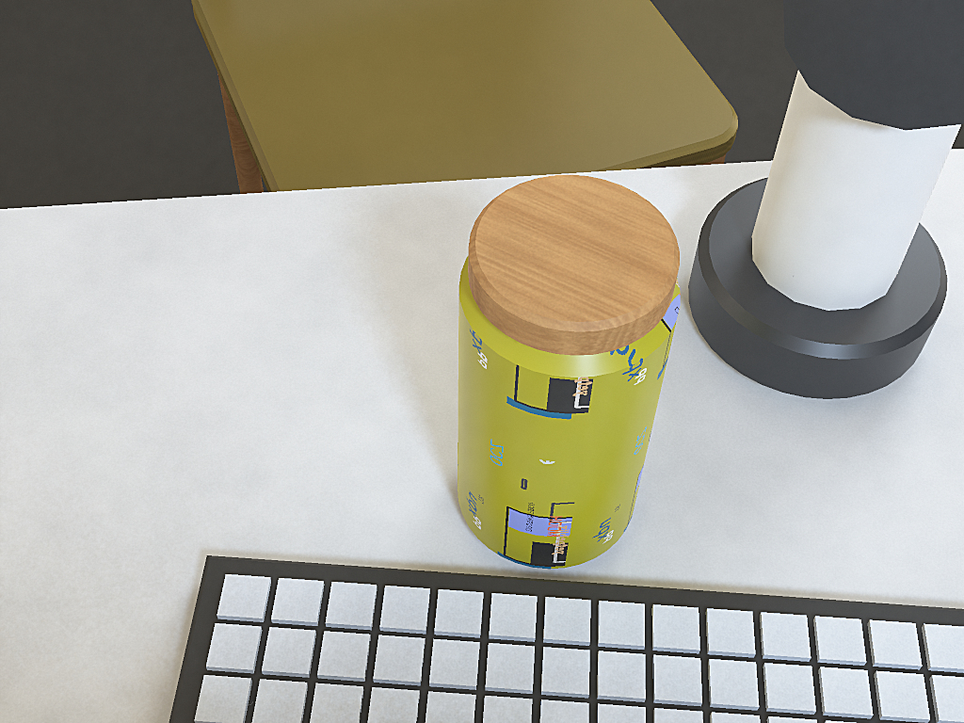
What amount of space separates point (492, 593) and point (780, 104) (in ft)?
5.162

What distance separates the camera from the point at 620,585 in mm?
452

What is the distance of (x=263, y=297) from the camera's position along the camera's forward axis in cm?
54.6

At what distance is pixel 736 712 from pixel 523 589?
0.084 metres

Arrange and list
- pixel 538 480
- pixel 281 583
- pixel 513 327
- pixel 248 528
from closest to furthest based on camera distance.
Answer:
1. pixel 513 327
2. pixel 538 480
3. pixel 281 583
4. pixel 248 528

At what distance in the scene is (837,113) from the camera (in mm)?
432

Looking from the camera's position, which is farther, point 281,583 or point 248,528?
point 248,528

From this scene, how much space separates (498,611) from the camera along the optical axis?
1.441 feet

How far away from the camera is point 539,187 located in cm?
38.7

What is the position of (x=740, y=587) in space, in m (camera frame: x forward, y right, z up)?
(0.466, 0.096, -0.084)

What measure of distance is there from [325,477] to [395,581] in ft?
0.202

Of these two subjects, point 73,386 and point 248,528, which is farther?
point 73,386

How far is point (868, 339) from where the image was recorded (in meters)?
0.494

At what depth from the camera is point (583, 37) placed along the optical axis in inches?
48.94

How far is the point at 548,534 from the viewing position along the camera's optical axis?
44.2 centimetres

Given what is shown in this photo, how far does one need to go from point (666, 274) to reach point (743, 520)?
153 millimetres

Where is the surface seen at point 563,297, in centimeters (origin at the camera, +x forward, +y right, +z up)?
(36.0, 2.3, 1.8)

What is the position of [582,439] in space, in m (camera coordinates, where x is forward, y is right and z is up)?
(0.394, 0.032, -0.024)

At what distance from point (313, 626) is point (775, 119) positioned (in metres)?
1.570

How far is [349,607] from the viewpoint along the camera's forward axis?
1.441ft

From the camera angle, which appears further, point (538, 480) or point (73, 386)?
point (73, 386)

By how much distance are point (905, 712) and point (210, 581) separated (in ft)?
0.799

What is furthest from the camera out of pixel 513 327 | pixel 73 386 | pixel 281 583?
pixel 73 386
